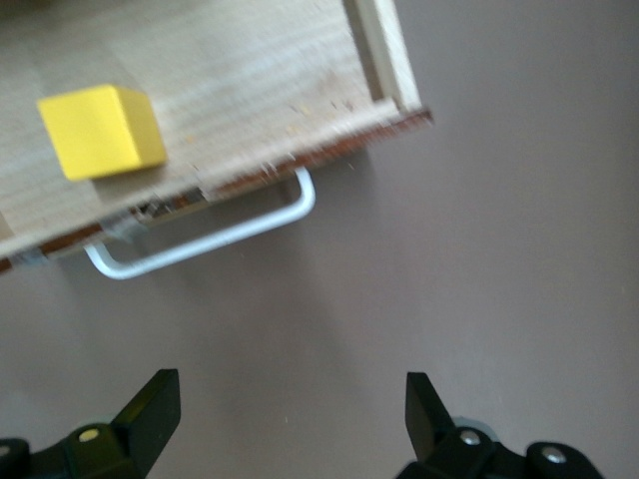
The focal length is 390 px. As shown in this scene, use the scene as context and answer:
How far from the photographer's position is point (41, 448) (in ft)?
1.564

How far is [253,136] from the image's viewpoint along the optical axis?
284 millimetres

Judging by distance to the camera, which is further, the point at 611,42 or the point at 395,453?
the point at 395,453

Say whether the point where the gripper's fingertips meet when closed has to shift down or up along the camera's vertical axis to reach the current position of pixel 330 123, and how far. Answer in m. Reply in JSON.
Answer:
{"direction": "up", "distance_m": 0.144}

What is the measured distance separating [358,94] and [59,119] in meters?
0.195

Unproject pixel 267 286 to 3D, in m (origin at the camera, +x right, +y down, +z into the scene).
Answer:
(-0.061, 0.051, 0.432)

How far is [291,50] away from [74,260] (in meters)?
0.335

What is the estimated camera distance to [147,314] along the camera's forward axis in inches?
17.29

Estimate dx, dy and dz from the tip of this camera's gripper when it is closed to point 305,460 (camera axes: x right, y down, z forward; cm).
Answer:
(-1.0, 21.6, 31.8)

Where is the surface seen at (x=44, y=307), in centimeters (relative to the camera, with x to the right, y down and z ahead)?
(-31.6, 7.6, 43.6)

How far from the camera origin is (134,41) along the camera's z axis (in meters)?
0.266

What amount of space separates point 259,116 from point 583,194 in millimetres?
355

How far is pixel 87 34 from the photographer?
26.4 cm

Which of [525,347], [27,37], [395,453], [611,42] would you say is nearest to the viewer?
[27,37]

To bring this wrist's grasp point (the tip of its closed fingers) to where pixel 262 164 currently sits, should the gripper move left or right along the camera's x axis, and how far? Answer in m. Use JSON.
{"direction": "left", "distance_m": 0.024}

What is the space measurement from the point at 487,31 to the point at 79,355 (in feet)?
1.864

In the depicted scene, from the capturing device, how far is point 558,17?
1.230 ft

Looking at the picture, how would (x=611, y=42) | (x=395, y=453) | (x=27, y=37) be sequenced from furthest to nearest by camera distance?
(x=395, y=453)
(x=611, y=42)
(x=27, y=37)

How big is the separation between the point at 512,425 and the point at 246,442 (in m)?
0.330

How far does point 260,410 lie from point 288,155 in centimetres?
35.6

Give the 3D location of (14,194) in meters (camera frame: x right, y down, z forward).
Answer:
(-0.234, -0.036, 0.291)

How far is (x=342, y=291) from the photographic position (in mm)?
434

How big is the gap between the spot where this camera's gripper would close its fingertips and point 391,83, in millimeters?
188

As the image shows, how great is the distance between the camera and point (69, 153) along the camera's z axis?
0.785ft

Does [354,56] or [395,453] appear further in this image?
[395,453]

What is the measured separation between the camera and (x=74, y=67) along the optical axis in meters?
0.270

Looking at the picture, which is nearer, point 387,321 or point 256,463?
point 387,321
